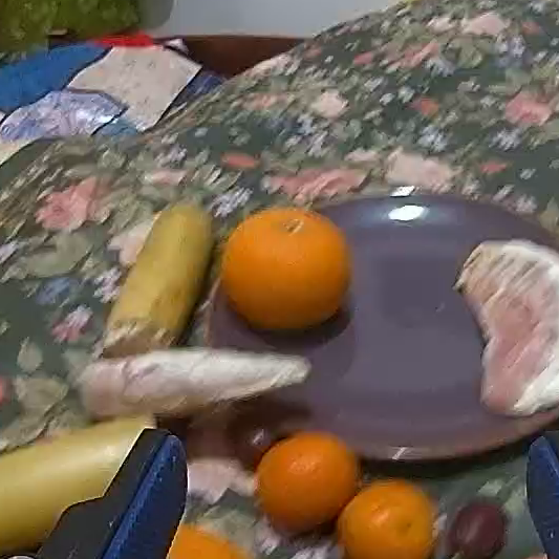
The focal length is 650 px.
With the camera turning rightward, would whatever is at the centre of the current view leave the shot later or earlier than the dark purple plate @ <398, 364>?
Earlier.
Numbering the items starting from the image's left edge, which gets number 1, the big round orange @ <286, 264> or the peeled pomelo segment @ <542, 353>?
The big round orange.
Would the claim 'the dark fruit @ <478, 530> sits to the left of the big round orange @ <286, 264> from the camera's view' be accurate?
No.
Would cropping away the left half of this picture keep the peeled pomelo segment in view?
Yes.
